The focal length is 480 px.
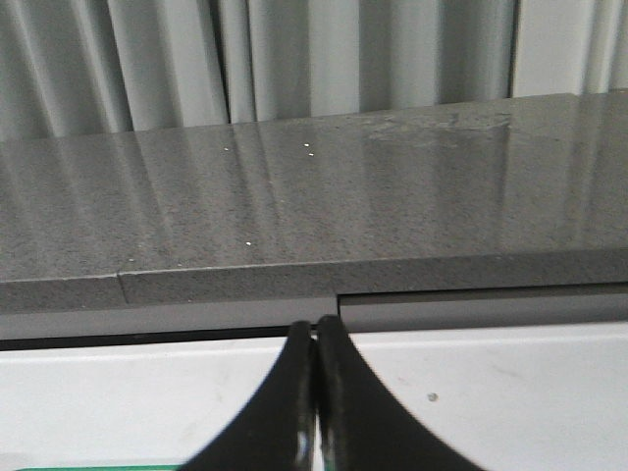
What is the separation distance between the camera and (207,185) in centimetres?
71.9

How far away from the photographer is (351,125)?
961mm

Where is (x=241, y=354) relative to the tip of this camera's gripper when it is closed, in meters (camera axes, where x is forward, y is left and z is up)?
(0.400, 0.077, -0.107)

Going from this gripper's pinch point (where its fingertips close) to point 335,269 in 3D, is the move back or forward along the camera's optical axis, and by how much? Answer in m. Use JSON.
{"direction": "forward", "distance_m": 0.368}

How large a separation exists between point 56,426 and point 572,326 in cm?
51.8

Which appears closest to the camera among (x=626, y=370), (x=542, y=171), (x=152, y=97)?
(x=626, y=370)

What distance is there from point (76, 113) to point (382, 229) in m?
0.885

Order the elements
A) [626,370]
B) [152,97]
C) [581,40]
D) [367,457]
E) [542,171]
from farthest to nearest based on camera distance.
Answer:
[152,97]
[581,40]
[542,171]
[626,370]
[367,457]

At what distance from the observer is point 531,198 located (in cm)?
57.0

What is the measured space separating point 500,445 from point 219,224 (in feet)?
1.228

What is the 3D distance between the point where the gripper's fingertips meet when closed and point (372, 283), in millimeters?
379

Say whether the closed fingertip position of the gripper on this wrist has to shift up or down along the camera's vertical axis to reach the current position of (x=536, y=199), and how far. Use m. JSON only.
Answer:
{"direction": "up", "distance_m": 0.060}

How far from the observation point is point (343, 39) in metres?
1.004

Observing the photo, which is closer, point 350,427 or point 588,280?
point 350,427

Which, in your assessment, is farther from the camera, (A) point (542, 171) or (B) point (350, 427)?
(A) point (542, 171)

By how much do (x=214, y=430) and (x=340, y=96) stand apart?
2.624ft

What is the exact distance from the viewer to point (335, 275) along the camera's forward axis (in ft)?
1.600

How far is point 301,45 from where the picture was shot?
3.443 feet

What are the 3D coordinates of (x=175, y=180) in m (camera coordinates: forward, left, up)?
(0.755, 0.212, 0.069)

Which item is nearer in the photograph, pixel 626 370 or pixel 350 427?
pixel 350 427

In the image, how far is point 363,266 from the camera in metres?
0.481

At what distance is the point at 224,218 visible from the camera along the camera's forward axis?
60.5cm

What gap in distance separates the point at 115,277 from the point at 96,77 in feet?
2.334

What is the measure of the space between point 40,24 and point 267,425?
1181 millimetres

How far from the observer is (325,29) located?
1017 mm

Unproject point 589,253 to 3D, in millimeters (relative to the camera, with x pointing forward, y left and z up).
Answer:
(459, -262, -28)

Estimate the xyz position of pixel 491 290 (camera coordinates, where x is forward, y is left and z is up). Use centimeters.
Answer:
(50.0, -18.6, -6.9)
